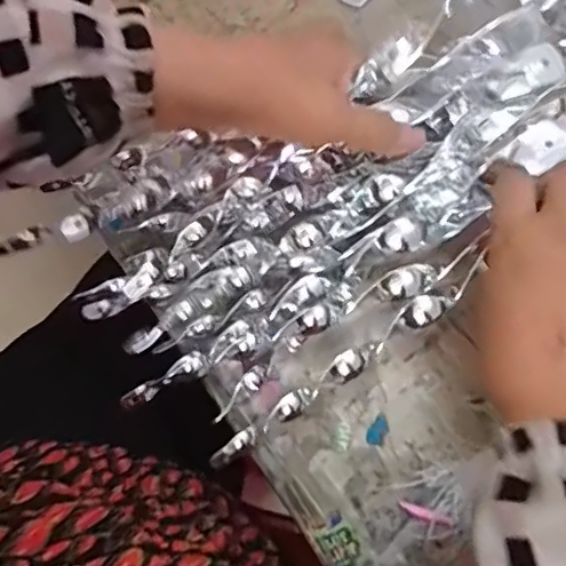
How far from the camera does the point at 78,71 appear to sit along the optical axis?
26.6cm

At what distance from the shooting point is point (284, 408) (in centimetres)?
36.3

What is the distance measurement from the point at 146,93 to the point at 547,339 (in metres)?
0.20

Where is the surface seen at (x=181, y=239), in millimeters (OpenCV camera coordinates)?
(-53, -24, 347)

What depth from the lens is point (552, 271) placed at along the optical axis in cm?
28.8

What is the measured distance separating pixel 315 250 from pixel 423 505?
0.15 metres

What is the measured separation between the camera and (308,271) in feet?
1.21

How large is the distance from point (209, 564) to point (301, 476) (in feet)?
0.22

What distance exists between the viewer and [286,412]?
0.36m

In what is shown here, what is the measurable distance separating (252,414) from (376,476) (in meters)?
0.08

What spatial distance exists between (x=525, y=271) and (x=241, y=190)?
149mm

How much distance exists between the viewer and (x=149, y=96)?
0.943 ft

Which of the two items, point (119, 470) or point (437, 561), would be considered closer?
point (437, 561)

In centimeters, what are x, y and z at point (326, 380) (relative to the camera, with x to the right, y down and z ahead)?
(2.5, 5.2, 36.0)

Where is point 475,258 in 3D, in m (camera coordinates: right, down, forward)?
(0.103, -0.014, 0.344)

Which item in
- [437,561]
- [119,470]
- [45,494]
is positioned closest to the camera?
[45,494]

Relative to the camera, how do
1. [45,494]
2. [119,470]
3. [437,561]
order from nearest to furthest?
[45,494]
[437,561]
[119,470]

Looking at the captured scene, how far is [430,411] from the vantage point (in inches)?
14.70

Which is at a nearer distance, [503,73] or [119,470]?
[503,73]

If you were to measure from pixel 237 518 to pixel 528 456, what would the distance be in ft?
0.67

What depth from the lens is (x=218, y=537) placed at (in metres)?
0.37

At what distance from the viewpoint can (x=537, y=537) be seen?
24.4 cm
